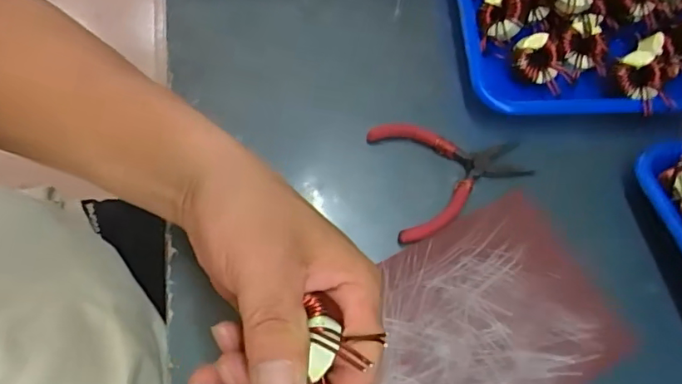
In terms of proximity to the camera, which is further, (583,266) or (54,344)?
(583,266)

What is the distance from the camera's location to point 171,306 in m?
0.34

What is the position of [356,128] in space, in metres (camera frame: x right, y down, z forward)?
(0.013, -0.052, 0.430)

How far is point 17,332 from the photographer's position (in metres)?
0.28

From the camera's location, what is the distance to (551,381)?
340 mm

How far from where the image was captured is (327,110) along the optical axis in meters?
0.43

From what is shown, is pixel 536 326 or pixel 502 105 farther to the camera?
pixel 502 105

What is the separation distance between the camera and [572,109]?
40.0 centimetres

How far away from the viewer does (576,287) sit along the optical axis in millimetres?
371

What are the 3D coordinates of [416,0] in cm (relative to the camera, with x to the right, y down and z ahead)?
(6.6, -16.7, 46.0)

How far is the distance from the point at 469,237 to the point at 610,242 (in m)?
0.11

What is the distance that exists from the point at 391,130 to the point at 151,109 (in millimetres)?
184

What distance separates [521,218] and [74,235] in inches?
12.85

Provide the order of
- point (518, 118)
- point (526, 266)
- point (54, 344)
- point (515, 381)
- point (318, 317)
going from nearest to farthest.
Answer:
point (318, 317) → point (54, 344) → point (515, 381) → point (526, 266) → point (518, 118)

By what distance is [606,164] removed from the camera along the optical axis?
1.331 ft

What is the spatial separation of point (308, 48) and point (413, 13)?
97mm

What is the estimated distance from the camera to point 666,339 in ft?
1.15

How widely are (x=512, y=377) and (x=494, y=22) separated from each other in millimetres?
279

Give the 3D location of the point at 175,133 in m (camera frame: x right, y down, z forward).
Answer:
(-0.085, -0.030, 0.272)

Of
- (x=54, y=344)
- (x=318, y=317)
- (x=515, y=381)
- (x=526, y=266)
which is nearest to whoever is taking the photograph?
(x=318, y=317)

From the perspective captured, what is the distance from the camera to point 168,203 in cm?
28.2

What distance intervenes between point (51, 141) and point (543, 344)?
1.081 ft

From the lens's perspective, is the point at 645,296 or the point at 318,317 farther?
the point at 645,296
